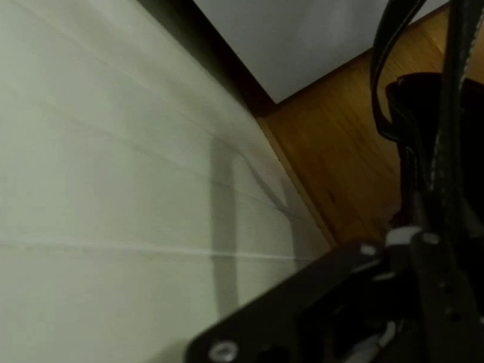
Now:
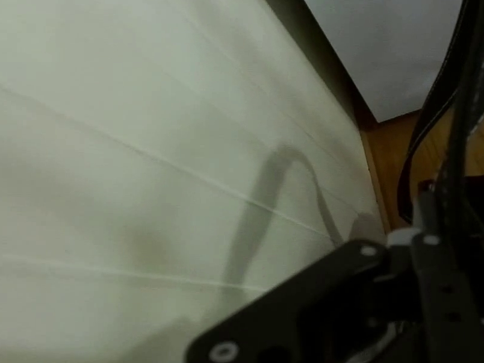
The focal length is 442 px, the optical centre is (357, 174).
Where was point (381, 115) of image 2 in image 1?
[278, 94]
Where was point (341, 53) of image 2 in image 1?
[219, 23]
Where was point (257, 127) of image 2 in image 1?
[144, 134]
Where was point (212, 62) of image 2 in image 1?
[36, 40]
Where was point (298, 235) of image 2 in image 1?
[248, 271]
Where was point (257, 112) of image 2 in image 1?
[137, 112]
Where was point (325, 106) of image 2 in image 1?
[214, 94]
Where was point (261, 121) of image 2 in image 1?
[147, 124]
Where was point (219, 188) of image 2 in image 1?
[117, 251]
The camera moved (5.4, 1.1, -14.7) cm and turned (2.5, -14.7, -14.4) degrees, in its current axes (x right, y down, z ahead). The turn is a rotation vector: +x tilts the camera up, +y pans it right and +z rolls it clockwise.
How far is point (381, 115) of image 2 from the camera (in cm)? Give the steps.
Same point in image 1: (278, 94)
Lens distortion: small
Without the rotation = (278, 94) rotated by (-2.5, 14.7, 14.4) degrees = (411, 111)
Shift in x = 411 - 381 = 30 px
Pixels from centre = 411 - 357 = 54 px
Depth = (focal length · move right - pixels from centre · move ahead) / shift = (442 · 5.4 - 54 · (-14.7)) / 30 = (2386.8 - (-793.8)) / 30 = 3180.6 / 30 = 106.0 cm
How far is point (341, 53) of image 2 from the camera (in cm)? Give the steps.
Same point in image 1: (219, 23)
Lens distortion: small
Without the rotation = (219, 23) rotated by (-2.5, 14.7, 14.4) degrees = (373, 35)
Shift in x = 373 - 341 = 32 px
Pixels from centre = 373 - 357 = 16 px
Depth = (focal length · move right - pixels from centre · move ahead) / shift = (442 · 5.4 - 16 · (-14.7)) / 32 = (2386.8 - (-235.2)) / 32 = 2622 / 32 = 81.9 cm
